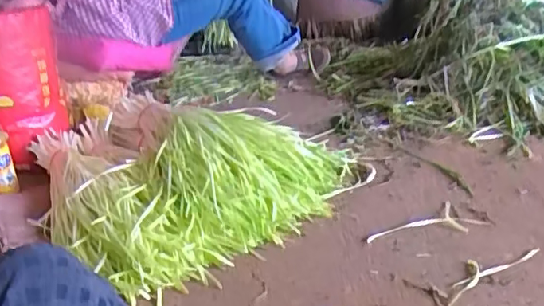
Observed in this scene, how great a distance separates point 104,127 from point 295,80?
0.764 meters

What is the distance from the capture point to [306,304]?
0.932 metres

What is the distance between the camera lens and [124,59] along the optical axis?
1.656 metres

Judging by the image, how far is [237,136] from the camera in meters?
1.257

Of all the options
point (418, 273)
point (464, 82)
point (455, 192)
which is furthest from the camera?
point (464, 82)

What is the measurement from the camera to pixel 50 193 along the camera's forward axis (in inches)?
49.66

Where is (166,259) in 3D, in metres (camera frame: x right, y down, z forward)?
(-0.179, 0.181, 0.970)

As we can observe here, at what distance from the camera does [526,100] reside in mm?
1575

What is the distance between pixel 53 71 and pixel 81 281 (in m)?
1.074

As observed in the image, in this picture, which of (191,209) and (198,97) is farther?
(198,97)

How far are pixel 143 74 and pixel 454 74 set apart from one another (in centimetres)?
91.0

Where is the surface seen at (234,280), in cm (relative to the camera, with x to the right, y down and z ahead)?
(-6.5, 22.2, 99.7)

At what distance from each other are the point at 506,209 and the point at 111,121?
91.3cm

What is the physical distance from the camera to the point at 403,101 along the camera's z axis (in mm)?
1648

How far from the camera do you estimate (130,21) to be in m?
1.566

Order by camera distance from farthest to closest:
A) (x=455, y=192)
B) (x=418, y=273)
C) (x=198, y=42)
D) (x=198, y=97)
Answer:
(x=198, y=42) > (x=198, y=97) > (x=455, y=192) > (x=418, y=273)

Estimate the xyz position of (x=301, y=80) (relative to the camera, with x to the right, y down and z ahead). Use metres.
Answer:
(0.097, -0.244, 1.967)

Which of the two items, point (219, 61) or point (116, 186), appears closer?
point (116, 186)

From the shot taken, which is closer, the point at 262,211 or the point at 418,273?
the point at 418,273

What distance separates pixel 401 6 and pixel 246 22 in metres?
0.802

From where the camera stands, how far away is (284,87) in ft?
6.263

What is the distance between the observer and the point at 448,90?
64.26 inches

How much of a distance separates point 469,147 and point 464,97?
0.203 metres
